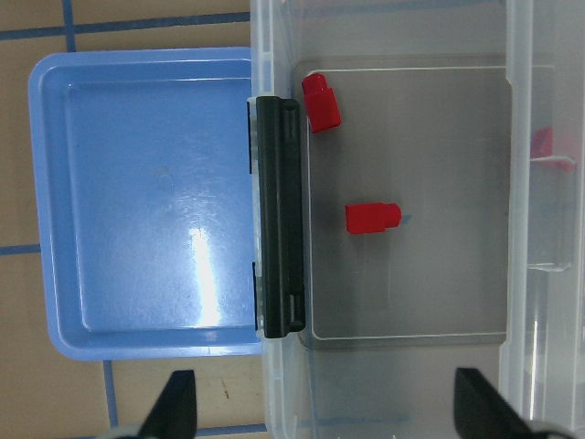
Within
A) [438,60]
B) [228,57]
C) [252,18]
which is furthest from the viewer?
[438,60]

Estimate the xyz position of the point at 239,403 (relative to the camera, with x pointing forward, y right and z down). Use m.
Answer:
(0.499, -0.068, 0.218)

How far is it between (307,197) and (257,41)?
206 mm

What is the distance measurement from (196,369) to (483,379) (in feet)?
1.38

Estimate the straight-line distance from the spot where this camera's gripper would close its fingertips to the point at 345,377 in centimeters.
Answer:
36.4

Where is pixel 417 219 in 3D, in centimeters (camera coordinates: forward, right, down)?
(48.3, 13.8, 0.1)

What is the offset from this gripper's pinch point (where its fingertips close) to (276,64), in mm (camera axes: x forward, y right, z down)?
(148, -26, -171)

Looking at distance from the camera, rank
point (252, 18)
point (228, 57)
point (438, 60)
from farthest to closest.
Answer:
point (438, 60), point (228, 57), point (252, 18)

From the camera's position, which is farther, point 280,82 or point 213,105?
point 213,105

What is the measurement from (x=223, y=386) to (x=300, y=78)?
365 millimetres

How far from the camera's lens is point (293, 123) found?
1.025 ft

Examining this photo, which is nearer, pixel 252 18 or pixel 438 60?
pixel 252 18

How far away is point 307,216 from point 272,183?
0.18 metres

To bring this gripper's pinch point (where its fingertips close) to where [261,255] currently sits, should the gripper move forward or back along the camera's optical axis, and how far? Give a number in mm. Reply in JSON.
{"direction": "forward", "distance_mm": 155}

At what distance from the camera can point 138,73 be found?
0.45 meters

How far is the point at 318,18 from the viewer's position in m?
0.46

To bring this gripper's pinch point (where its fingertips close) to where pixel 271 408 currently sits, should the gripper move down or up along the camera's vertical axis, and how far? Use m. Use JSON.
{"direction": "down", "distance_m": 0.088}

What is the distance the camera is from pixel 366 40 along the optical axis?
0.47 meters

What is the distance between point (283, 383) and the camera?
32.6 centimetres

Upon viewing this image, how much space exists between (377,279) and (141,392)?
1.009 ft

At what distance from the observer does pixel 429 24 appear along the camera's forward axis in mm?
466

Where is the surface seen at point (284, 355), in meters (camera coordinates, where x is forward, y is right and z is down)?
(0.326, -0.009, 0.105)

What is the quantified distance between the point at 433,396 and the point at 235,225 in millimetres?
310

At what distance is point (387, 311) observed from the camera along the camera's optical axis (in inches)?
19.37

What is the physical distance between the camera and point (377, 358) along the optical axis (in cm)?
49.7

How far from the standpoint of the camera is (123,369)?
494 mm

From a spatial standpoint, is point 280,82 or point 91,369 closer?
point 280,82
